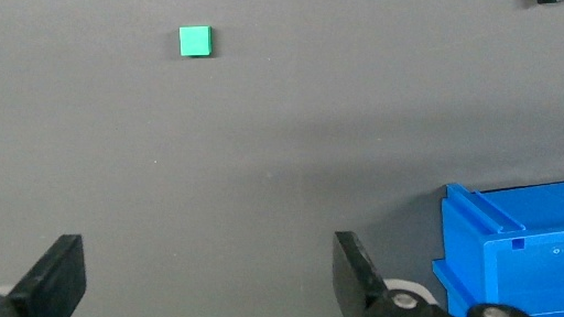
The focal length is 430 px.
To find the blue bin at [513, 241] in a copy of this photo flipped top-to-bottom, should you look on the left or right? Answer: right
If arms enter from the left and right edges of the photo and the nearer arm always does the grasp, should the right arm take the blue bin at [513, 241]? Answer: yes
